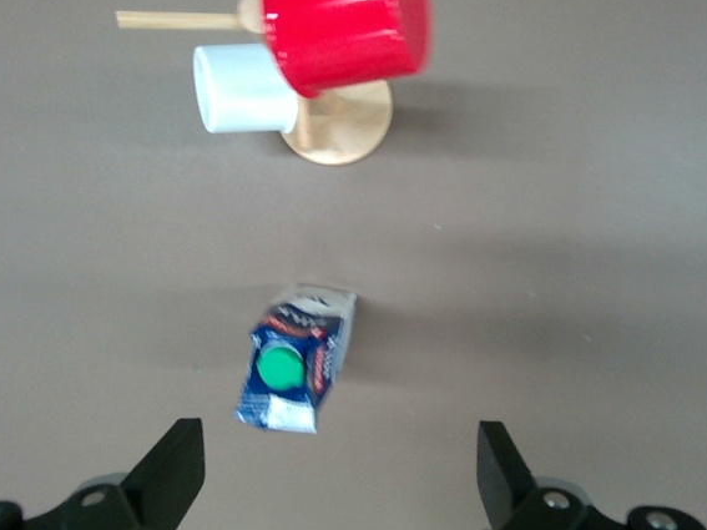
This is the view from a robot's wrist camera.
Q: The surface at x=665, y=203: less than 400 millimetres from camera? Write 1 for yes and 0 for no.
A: 0
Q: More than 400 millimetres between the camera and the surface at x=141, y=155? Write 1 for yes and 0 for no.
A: 1
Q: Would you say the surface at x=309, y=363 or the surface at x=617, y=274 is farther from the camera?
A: The surface at x=617, y=274
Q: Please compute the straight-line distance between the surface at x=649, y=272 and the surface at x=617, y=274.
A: 34 millimetres
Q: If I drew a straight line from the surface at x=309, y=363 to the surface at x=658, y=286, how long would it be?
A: 411 millimetres
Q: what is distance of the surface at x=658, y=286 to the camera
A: 528 millimetres
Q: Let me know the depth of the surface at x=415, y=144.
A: 529 millimetres
